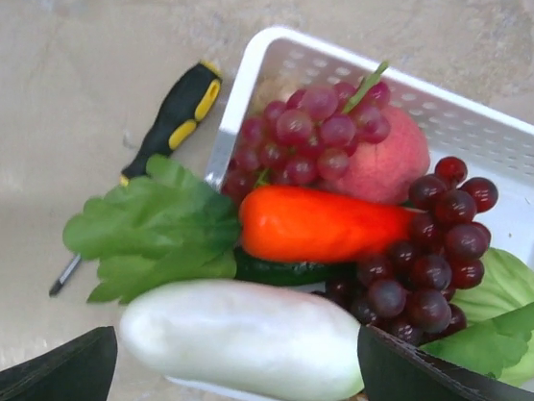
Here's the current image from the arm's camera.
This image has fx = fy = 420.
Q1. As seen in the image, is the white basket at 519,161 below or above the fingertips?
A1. Above

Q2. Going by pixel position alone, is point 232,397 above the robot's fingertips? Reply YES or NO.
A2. NO

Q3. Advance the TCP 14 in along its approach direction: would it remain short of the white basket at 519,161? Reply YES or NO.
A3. NO

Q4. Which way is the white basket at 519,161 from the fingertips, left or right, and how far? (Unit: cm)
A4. Right: 20.1 cm

